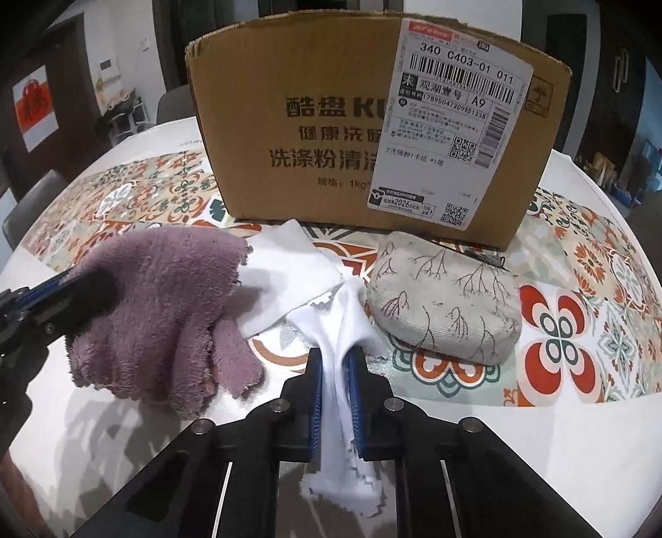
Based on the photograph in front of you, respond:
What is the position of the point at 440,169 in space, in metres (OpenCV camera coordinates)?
(0.065, -0.060, 0.137)

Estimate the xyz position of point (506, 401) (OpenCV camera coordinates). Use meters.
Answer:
(0.095, 0.069, 0.102)

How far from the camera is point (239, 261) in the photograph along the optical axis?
0.398 feet

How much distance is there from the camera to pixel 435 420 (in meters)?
0.065

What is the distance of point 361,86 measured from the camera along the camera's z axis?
0.362ft

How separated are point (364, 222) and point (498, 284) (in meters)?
0.102

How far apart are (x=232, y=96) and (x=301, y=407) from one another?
16.3cm

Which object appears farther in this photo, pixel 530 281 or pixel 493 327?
pixel 530 281

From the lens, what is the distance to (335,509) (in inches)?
3.00

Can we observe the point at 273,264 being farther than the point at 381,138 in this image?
Yes

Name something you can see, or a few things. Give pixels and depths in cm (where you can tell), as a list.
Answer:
- patterned pouch (444,304): 12.0 cm
- white cloth (289,271): 16.2 cm
- desk (603,333)
- cardboard box (331,124): 13.1 cm
- purple towel (163,300): 9.9 cm

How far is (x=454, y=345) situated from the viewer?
0.106 meters

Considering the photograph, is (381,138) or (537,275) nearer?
(381,138)

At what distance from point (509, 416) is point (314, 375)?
0.354 ft

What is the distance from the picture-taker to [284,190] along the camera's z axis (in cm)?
17.2

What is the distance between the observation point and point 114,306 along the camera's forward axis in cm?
8.1

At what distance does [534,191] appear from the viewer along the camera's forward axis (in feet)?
0.418

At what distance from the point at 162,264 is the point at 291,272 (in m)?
0.081
